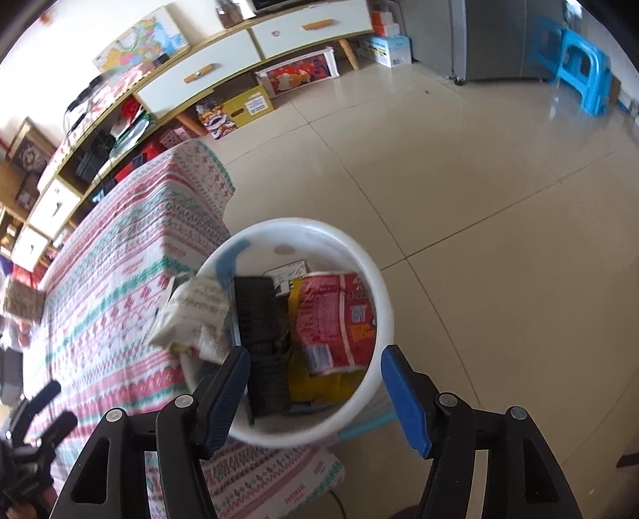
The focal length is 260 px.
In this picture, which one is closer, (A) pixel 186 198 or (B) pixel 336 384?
(B) pixel 336 384

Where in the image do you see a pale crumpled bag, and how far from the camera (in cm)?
[189,321], 19.5 cm

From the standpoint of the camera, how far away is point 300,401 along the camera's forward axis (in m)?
0.177

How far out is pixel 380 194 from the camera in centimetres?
59.8

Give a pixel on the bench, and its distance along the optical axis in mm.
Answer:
(118, 291), 238 mm

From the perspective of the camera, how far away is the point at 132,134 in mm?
741

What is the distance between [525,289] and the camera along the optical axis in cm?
41.2

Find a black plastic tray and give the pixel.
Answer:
[262, 346]

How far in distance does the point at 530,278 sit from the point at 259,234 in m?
0.545

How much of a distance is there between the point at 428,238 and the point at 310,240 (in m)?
0.376

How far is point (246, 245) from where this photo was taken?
0.238 m

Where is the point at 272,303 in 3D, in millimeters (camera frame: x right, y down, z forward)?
(-38, 35, 200)

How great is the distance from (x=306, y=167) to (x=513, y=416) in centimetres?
72.4

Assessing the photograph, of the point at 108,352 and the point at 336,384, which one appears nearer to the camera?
the point at 336,384

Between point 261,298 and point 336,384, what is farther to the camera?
point 261,298

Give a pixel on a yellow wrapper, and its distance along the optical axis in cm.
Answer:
(315, 383), 17.9 cm

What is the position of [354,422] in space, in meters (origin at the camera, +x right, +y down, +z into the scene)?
(0.047, 0.213, 0.288)

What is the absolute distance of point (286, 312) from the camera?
0.208 metres

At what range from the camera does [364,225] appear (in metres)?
0.569

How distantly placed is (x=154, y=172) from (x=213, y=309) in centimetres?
28.8

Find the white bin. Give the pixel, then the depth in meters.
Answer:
(373, 279), 0.178 meters

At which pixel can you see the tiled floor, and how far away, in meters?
[503, 191], 0.522 meters

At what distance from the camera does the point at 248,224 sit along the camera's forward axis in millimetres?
658
